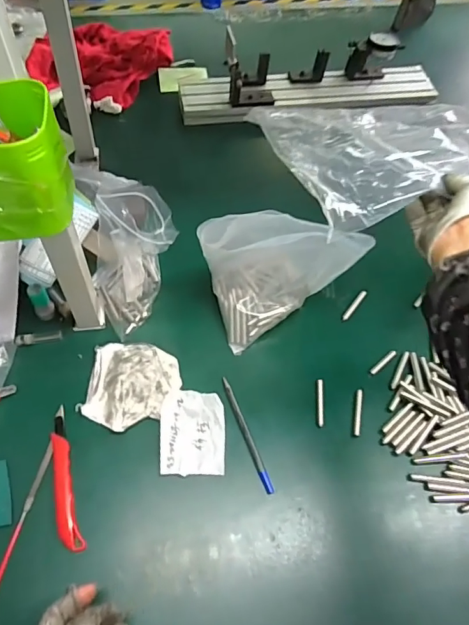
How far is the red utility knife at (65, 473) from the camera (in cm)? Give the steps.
Opposite edges: (54, 415), (77, 553)
Physical span across the view ≈ 15.6 cm
Span in the image = √((77 − 54)² + (553 − 415)²) = 140 px
Focal length ≈ 460 px
Depth = focal length × physical span ÷ span in the image = 460 × 15.6 ÷ 140 = 51.3 cm
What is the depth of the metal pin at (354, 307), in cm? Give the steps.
Opposite edges: (366, 290), (342, 321)
Physical span across the view ≈ 5.3 cm
Span in the image = √((366 − 342)² + (321 − 290)²) = 39 px
Depth = focal length × physical span ÷ span in the image = 460 × 5.3 ÷ 39 = 62.5 cm
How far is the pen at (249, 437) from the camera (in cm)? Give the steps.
Opposite edges: (222, 378), (272, 494)
Physical span across the view ≈ 14.7 cm
Span in the image = √((272 − 222)² + (494 − 378)²) = 126 px
Depth = focal length × physical span ÷ span in the image = 460 × 14.7 ÷ 126 = 53.7 cm
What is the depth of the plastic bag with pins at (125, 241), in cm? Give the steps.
Opposite edges: (89, 167), (122, 340)
Physical span across the view ≈ 21.4 cm
Span in the image = √((122 − 89)² + (340 − 167)²) = 176 px
Depth = focal length × physical span ÷ span in the image = 460 × 21.4 ÷ 176 = 55.9 cm
